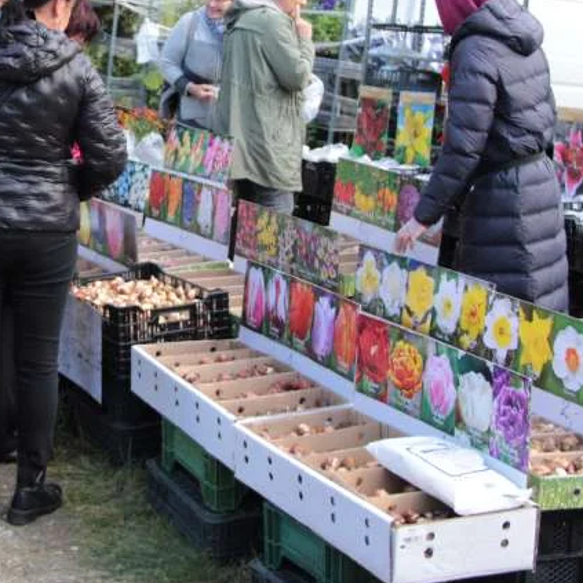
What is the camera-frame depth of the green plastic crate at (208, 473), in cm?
385.7
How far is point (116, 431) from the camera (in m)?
4.527
